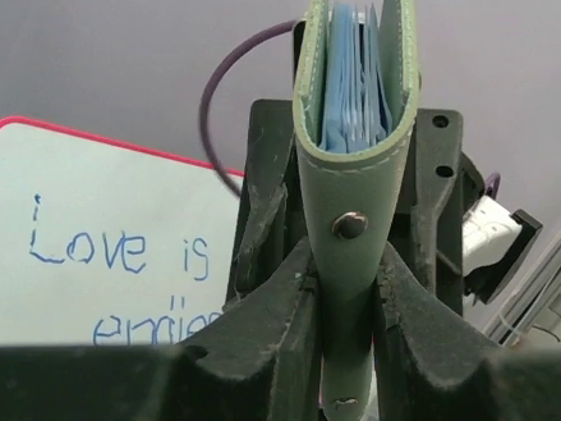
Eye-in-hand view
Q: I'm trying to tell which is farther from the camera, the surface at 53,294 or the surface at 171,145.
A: The surface at 171,145
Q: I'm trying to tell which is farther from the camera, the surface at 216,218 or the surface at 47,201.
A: The surface at 216,218
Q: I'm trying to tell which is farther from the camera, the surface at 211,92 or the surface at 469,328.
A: The surface at 211,92
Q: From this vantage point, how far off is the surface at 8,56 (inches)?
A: Approximately 31.1 inches
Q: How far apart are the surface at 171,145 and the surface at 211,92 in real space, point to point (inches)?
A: Approximately 3.8 inches
